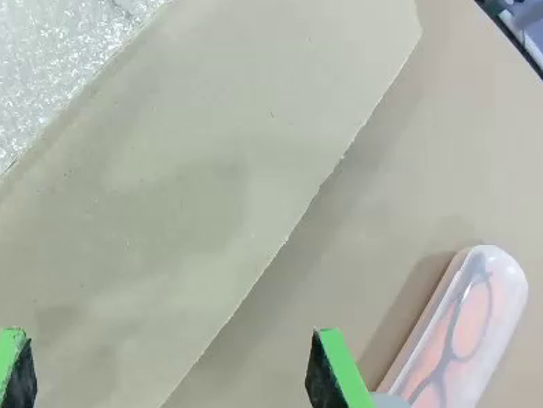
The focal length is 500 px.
**Checking: how far is the table at column 484, row 112 from my camera right now, in metres? Just the number.**
0.327

**How much farther into the scene does point column 441, row 190 lie than point column 219, row 141, in metres? Just the number.**
0.119

**depth from camera for point column 167, row 126
Report lengths in metres. Just the number.**
0.161

**How far off is the table at column 484, row 112 from point column 219, row 141, in metres? Just the number.**
0.230

